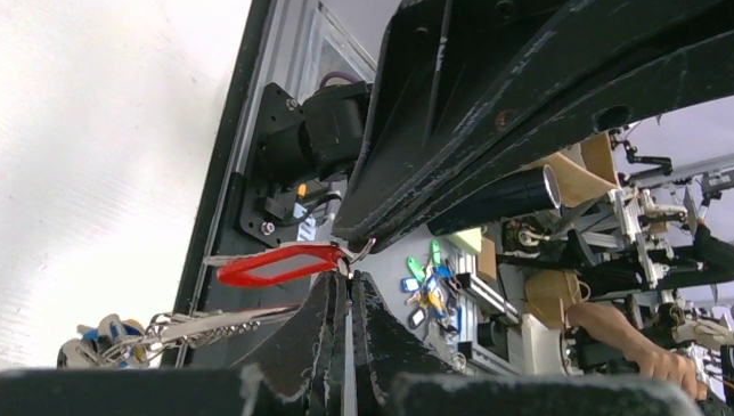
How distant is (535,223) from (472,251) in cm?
306.5

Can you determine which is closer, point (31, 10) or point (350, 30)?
point (31, 10)

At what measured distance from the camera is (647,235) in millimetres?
3699

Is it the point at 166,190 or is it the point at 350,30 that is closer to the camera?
the point at 166,190

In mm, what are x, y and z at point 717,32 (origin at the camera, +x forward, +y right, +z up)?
(126, 88, 44)

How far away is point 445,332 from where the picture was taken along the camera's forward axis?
0.790 meters

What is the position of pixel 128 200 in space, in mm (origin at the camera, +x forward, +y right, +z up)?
(396, -194, 7)

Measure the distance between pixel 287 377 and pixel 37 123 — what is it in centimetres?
37.4

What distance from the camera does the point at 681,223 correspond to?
371.9 cm

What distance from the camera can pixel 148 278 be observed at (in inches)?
15.52

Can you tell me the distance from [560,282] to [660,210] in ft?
3.061

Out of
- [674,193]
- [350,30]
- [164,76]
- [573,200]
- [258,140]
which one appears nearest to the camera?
[164,76]

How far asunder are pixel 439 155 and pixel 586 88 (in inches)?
1.71

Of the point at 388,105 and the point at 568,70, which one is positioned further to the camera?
the point at 388,105

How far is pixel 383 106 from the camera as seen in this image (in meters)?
0.160

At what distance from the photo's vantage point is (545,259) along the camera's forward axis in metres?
3.503

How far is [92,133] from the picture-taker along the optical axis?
0.386 m

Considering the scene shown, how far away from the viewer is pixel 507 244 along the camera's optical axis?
11.812 feet

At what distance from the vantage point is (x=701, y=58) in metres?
0.127

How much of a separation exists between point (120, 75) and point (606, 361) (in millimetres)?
1002

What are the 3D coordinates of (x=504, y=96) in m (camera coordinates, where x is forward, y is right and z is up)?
(0.132, 0.036, 0.030)

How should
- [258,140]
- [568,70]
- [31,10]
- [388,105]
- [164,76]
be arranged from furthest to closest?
1. [258,140]
2. [164,76]
3. [31,10]
4. [388,105]
5. [568,70]

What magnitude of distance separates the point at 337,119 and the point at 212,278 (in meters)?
0.189
